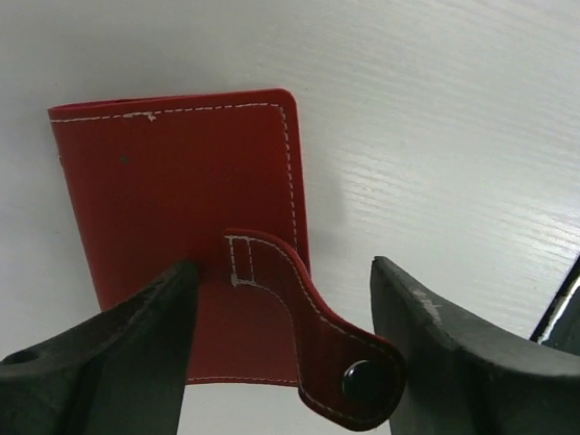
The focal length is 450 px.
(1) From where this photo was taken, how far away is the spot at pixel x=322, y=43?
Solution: 14.6 centimetres.
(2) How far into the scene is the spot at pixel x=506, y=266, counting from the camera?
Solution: Around 18.7 centimetres.
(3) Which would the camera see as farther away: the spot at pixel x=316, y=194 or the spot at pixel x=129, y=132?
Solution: The spot at pixel x=316, y=194 is the more distant one.
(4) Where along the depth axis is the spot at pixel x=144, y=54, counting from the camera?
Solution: Roughly 14.2 centimetres from the viewpoint.
